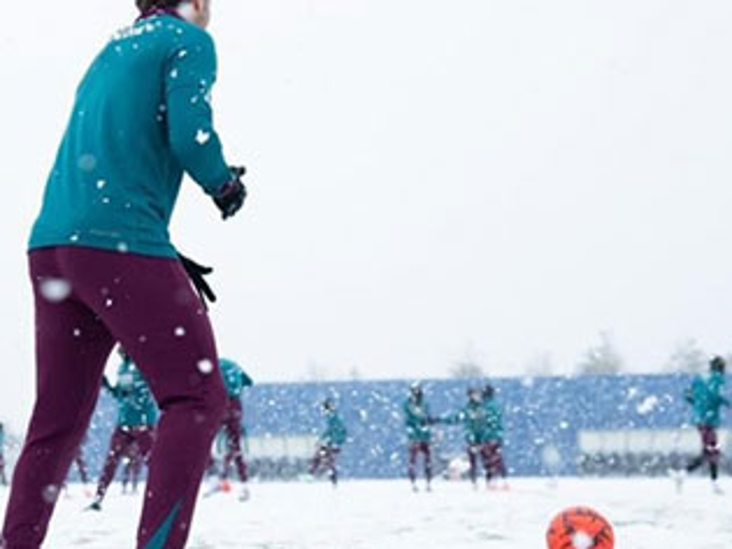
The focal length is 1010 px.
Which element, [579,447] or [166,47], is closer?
[166,47]

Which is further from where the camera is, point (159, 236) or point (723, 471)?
point (723, 471)

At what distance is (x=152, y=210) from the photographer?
341cm

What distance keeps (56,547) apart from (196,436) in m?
3.78

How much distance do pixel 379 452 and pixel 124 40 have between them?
28.8 m

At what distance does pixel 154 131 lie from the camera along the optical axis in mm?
3459

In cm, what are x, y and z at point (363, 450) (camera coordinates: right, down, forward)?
(-12, 545, 3155)

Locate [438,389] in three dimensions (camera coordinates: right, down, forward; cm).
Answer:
(218, 362, 3232)

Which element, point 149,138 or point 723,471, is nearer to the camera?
point 149,138

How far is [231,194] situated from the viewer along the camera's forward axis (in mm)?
3455

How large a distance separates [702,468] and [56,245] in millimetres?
30919

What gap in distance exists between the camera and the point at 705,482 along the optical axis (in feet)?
74.5

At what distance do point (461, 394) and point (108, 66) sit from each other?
96.0 feet

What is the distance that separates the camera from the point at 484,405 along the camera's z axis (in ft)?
64.6

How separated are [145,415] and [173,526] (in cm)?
945

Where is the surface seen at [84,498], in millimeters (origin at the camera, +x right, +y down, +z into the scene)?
(-4470, 3563, 15528)

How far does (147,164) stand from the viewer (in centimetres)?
343

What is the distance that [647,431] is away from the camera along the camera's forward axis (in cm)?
3192

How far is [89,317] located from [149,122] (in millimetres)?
730

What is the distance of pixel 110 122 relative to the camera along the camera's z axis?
11.2 ft

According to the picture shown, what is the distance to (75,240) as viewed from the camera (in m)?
3.28
